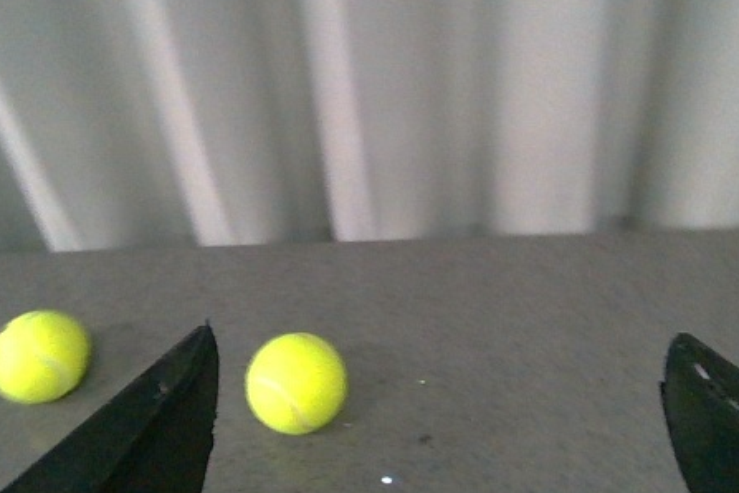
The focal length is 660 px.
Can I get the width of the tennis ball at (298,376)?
About 69 millimetres, judging by the image.

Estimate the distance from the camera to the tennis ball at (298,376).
Its depth is about 446 millimetres.

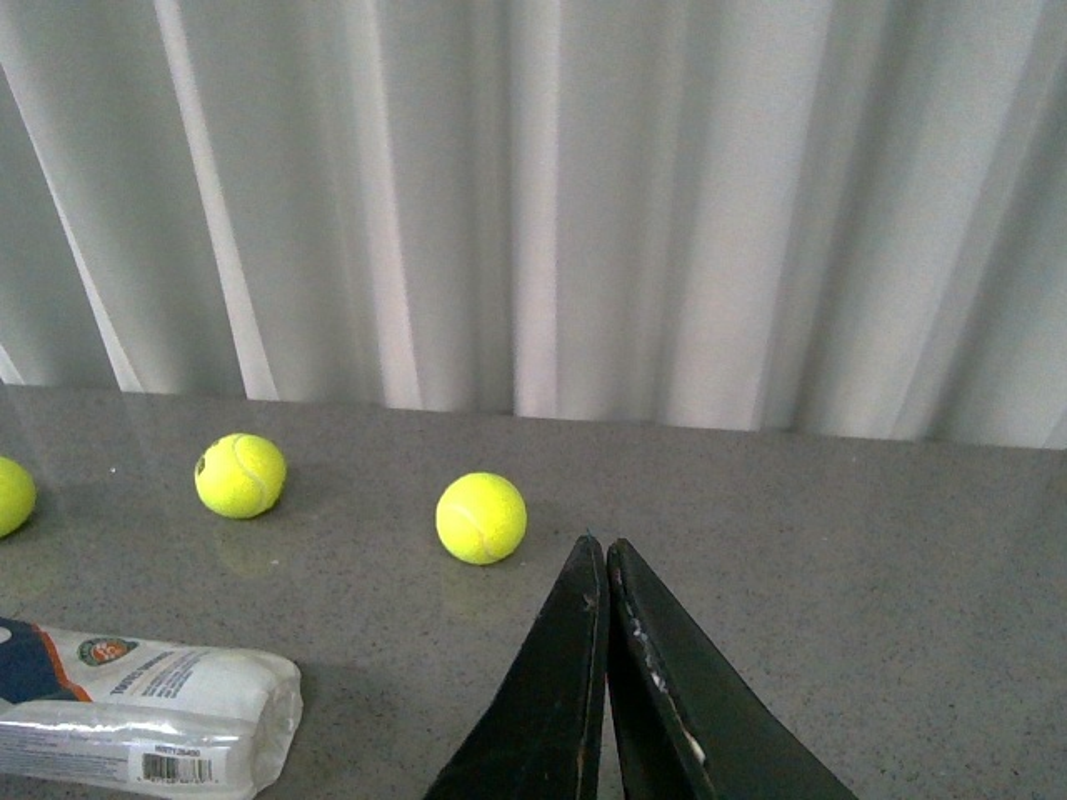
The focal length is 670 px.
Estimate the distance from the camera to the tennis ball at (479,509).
Its depth is about 485 millimetres.

